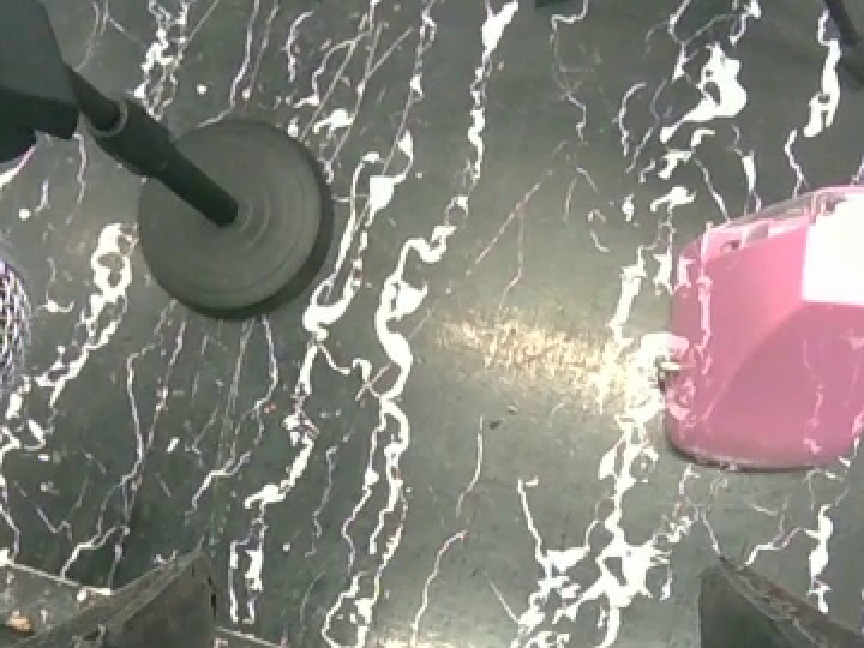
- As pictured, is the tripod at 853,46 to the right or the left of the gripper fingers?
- right
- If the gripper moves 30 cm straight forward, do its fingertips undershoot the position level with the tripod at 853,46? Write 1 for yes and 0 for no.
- 1
